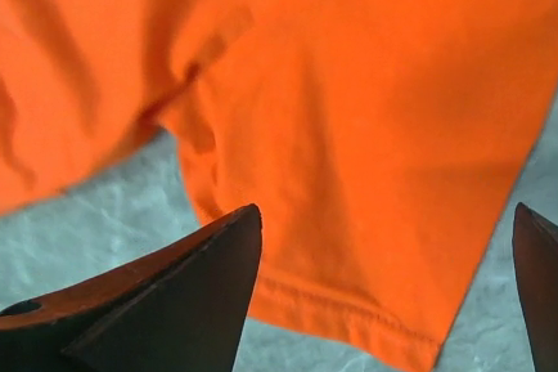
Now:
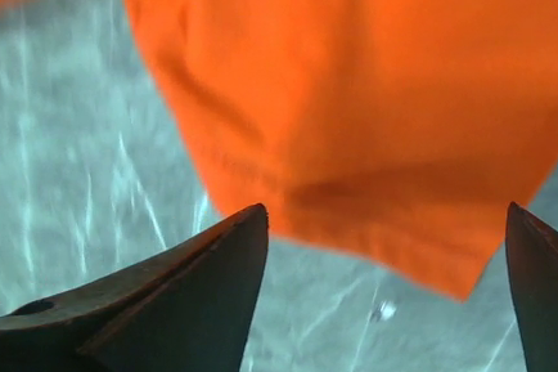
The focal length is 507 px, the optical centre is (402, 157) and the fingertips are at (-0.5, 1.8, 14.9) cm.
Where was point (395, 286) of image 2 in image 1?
[377, 368]
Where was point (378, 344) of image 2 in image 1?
out of view
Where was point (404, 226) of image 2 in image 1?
[372, 314]
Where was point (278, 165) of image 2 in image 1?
[275, 272]
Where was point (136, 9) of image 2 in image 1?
[187, 166]
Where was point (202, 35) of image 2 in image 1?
[225, 183]
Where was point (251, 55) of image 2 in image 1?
[256, 196]
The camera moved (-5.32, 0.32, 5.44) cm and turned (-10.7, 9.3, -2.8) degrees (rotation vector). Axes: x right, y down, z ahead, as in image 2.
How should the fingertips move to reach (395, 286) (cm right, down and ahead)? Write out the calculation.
Same point in image 1: (377, 368)
Lens distortion: small
With the camera's turn undone = (377, 368) rotated by (10.7, -9.3, 2.8) degrees = (289, 264)
Parallax in x = 289 - 395 = -106 px
Pixels from centre = 289 - 402 = -113 px
Depth = (focal length * move right - pixels from centre * move ahead) / parallax = (507 * (-5.32) - (-113) * 5.44) / (-106) = (-2697.24 - (-614.72)) / (-106) = -2082.52 / (-106) = 19.6 cm
Right of the camera = (x - centre x) * depth / focal length = (395 - 402) * 19.6 / 507 = -0.3 cm
Down from the camera = (y - centre y) * depth / focal length = (286 - 157) * 19.6 / 507 = 5.0 cm
From the fingertips = (right, down, depth) - fingertips = (-0.3, 5.0, 19.6) - (-0.5, 1.8, 14.9) = (0.2, 3.2, 4.7) cm
Between the fingers? no
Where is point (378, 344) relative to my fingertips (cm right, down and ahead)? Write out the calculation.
Same point in image 1: out of view, so can't triangulate
Estimated depth: about 20.7 cm
Right of the camera = (x - centre x) * depth / focal length = (378 - 402) * 20.7 / 507 = -1.0 cm
Down from the camera = (y - centre y) * depth / focal length = (344 - 157) * 20.7 / 507 = 7.6 cm
From the fingertips = (right, down, depth) - fingertips = (-1.0, 7.6, 20.7) - (-0.5, 1.8, 14.9) = (-0.5, 5.8, 5.8) cm
Between the fingers? no
